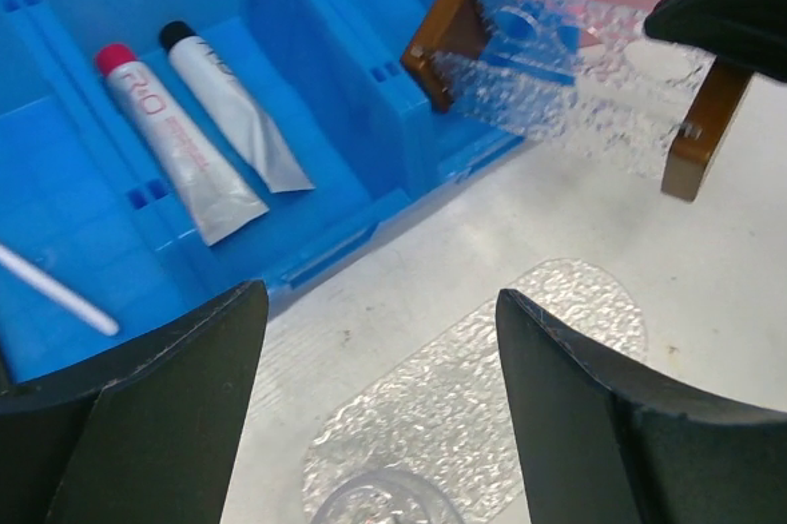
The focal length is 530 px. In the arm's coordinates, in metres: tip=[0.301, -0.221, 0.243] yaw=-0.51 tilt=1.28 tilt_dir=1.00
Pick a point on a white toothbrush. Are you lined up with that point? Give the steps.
White toothbrush: pixel (39, 281)
Going straight down, the gripper lands at: (322, 384)
Gap right in the image ~ -0.179 m
Gap up in the image ~ 0.052 m
Image right, in the arm's axes = (cos(yaw), sin(yaw)) = (cos(-0.51), sin(-0.51)) = (0.873, -0.488)
Image up, in the arm's axes = (-sin(yaw), cos(yaw)) = (0.488, 0.873)
Move = gap right * image right + gap up * image up = -0.179 * (0.873, -0.488) + 0.052 * (0.488, 0.873) = (-0.131, 0.133) m
Target = tip + move = (0.301, -0.221) + (-0.131, 0.133) = (0.170, -0.088) m
Distance to move = sqrt((-0.131)**2 + 0.133**2) = 0.187 m
Lined up (within 0.02 m)? 0.187 >= 0.02, so no
